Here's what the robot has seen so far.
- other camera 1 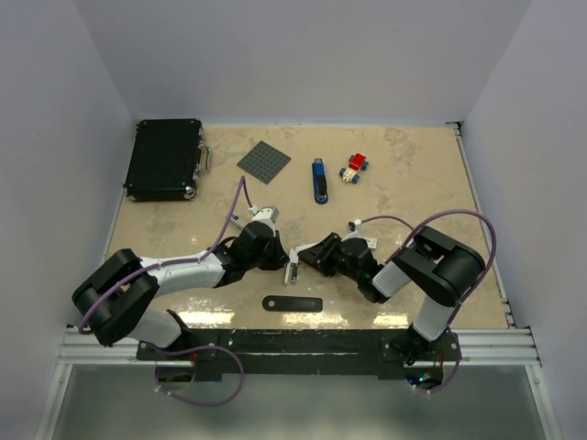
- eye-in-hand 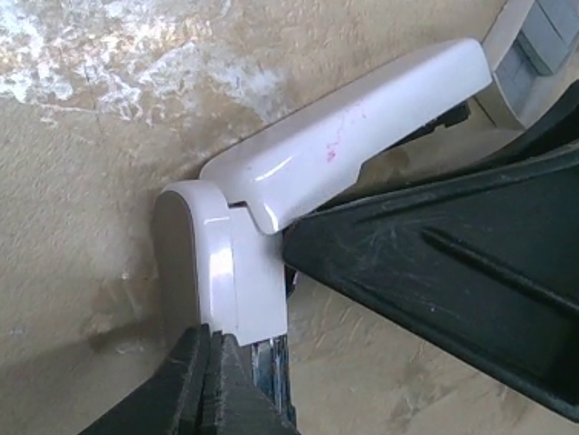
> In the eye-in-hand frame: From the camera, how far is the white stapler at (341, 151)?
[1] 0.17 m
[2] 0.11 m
[1] 0.17 m
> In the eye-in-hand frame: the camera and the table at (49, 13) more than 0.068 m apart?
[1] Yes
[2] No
[1] Yes
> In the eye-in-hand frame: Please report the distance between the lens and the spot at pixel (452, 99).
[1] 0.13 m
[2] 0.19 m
[2] 0.19 m
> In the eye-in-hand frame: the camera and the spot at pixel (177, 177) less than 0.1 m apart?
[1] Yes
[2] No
[2] No
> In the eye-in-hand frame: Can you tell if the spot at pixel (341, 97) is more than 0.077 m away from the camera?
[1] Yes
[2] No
[1] Yes
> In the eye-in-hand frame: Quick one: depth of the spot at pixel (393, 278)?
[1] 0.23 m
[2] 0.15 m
[2] 0.15 m
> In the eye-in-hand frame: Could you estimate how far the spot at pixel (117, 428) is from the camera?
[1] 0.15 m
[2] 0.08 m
[2] 0.08 m
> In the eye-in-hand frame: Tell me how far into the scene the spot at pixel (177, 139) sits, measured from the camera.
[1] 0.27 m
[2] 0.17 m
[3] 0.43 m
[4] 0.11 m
[2] 0.17 m
